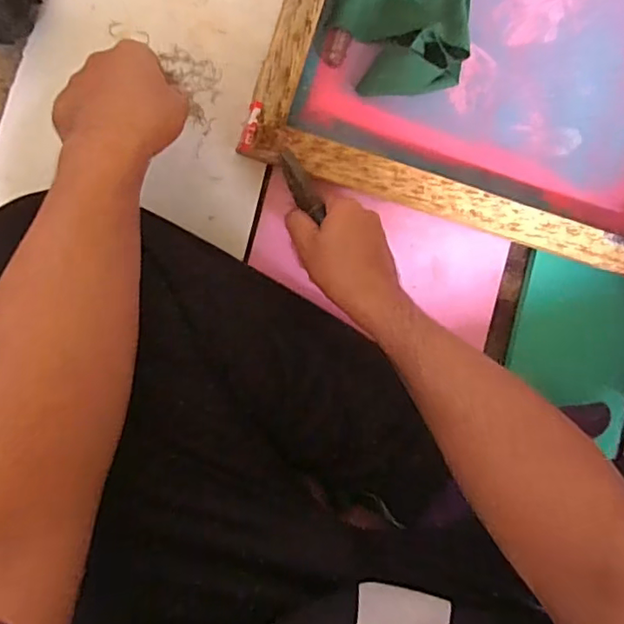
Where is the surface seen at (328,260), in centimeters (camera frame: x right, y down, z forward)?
(1.3, -4.8, 47.7)

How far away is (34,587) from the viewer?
29.5cm

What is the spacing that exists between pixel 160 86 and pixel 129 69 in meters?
0.025

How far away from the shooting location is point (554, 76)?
57.0 cm

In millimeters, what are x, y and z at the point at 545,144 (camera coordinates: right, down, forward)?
(249, -182, 584)

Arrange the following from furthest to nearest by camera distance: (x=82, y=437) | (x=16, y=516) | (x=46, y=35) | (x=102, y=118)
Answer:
1. (x=46, y=35)
2. (x=102, y=118)
3. (x=82, y=437)
4. (x=16, y=516)

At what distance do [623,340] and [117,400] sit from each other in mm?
556

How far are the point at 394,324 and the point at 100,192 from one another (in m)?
0.238

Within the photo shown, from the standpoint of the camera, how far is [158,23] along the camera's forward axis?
1.624ft

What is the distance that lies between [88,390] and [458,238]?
0.395 meters

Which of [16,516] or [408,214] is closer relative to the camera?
[16,516]

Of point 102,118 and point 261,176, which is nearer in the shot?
point 102,118

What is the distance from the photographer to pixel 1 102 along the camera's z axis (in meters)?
0.493

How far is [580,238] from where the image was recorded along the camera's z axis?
1.889ft

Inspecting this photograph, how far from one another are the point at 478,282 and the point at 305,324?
193mm

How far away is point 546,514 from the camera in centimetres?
36.7

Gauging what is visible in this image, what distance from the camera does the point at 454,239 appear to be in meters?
0.582

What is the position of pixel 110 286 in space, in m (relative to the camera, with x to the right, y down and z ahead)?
(-0.124, -0.019, 0.348)

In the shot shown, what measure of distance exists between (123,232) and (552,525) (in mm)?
319

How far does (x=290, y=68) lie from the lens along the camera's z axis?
495 mm

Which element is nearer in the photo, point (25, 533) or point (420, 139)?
point (25, 533)

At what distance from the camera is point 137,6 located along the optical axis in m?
0.488

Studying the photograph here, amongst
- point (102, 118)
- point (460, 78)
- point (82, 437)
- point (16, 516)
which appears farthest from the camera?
point (460, 78)
